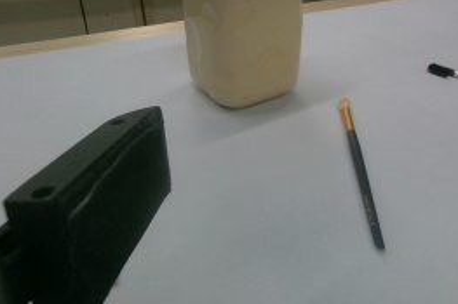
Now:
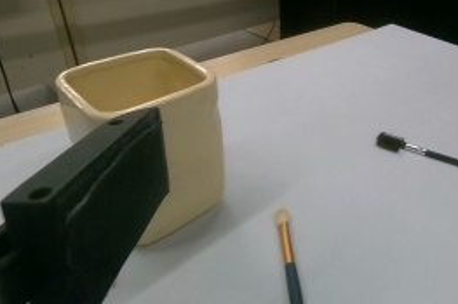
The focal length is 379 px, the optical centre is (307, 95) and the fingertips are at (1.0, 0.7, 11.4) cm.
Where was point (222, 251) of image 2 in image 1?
[293, 120]
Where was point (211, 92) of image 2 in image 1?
out of view
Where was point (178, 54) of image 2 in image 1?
out of view
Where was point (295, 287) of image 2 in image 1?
[355, 145]
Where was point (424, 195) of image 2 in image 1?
out of view
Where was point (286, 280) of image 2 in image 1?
[347, 140]
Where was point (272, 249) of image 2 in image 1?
[335, 123]
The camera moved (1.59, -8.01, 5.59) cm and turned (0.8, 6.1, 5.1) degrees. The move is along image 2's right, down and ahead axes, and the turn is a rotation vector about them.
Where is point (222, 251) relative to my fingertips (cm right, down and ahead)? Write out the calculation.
Same point in image 1: (293, 120)
Lens distortion: small
Corrected for the turn = (293, 120) rotated by (-0.8, -6.1, -5.1) degrees = (255, 129)
Shift in y = 129 - 251 = -122 px
Pixels from centre = 129 - 95 = 34 px
Depth = (focal length * move down - pixels from centre * move ahead) / shift = (379 * (-8.01) - 34 * 5.59) / (-122) = (-3035.79 - 190.06) / (-122) = -3225.85 / (-122) = 26.4 cm
Right of the camera = (x - centre x) * depth / focal length = (222 - 307) * 26.4 / 379 = -5.9 cm
Down from the camera = (y - centre y) * depth / focal length = (251 - 95) * 26.4 / 379 = 10.9 cm
From the fingertips = (right, down, depth) - fingertips = (-5.9, 10.9, 26.4) - (1.0, 0.7, 11.4) = (-6.9, 10.2, 15.0) cm
Between the fingers? no
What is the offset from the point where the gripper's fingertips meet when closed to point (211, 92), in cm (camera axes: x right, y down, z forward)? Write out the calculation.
Same point in image 1: out of view, so can't triangulate
Depth by eye ~ 24.5 cm
Right of the camera = (x - centre x) * depth / focal length = (211 - 307) * 24.5 / 379 = -6.2 cm
Down from the camera = (y - centre y) * depth / focal length = (92 - 95) * 24.5 / 379 = -0.2 cm
From the fingertips = (right, down, depth) - fingertips = (-6.2, -0.2, 24.5) - (1.0, 0.7, 11.4) = (-7.2, -0.9, 13.1) cm
Between the fingers? no
